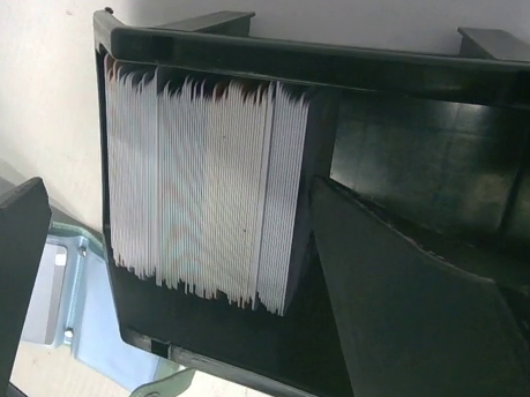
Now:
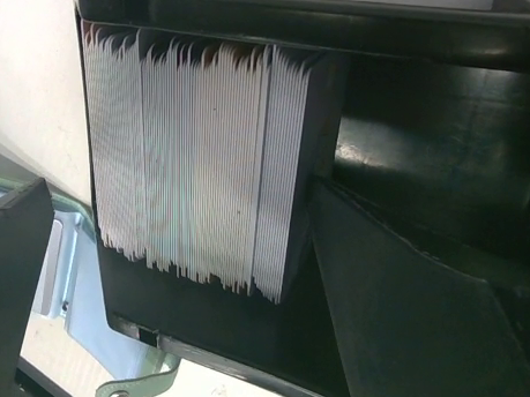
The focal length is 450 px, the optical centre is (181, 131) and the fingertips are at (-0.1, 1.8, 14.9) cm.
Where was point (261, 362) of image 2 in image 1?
[267, 370]
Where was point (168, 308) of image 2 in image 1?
[177, 322]
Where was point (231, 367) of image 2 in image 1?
[239, 375]
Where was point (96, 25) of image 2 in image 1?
[118, 63]
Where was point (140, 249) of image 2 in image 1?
[150, 268]
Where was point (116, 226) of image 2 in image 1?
[128, 247]
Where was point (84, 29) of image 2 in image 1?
[107, 66]
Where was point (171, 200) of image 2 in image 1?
[181, 222]
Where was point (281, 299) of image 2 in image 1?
[284, 311]
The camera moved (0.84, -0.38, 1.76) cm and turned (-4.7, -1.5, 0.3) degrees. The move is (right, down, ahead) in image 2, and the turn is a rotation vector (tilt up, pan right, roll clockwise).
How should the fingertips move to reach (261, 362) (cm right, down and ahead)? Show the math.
In image 1: (267, 370)
Lens distortion: small
Corrected for the turn = (267, 370) rotated by (4.7, 1.5, -0.3) degrees = (277, 325)
Shift in y = 325 - 362 = -37 px
Pixels from centre = 325 - 131 = 194 px
Depth = (focal length · move down - pixels from centre · move ahead) / shift = (450 · (-0.38) - 194 · 1.76) / (-37) = (-171 - 341.44) / (-37) = -512.44 / (-37) = 13.8 cm
Right of the camera = (x - centre x) · depth / focal length = (261 - 181) · 13.8 / 450 = 2.5 cm
Down from the camera = (y - centre y) · depth / focal length = (362 - 131) · 13.8 / 450 = 7.1 cm
Offset = (right, down, depth) - fingertips = (2.5, 7.1, 13.8) - (-0.1, 1.8, 14.9) = (2.6, 5.3, -1.1) cm
Would the fingertips close on that exact spot? no
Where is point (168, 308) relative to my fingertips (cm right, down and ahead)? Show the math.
In image 1: (177, 322)
Lens distortion: small
Corrected for the turn = (177, 322) rotated by (4.7, 1.5, -0.3) degrees = (190, 280)
Shift in y = 280 - 308 = -28 px
Pixels from centre = 280 - 131 = 149 px
Depth = (focal length · move down - pixels from centre · move ahead) / shift = (450 · (-0.38) - 149 · 1.76) / (-28) = (-171 - 262.24) / (-28) = -433.24 / (-28) = 15.5 cm
Right of the camera = (x - centre x) · depth / focal length = (168 - 181) · 15.5 / 450 = -0.4 cm
Down from the camera = (y - centre y) · depth / focal length = (308 - 131) · 15.5 / 450 = 6.1 cm
Offset = (right, down, depth) - fingertips = (-0.4, 6.1, 15.5) - (-0.1, 1.8, 14.9) = (-0.3, 4.3, 0.6) cm
Would the fingertips close on that exact spot? no
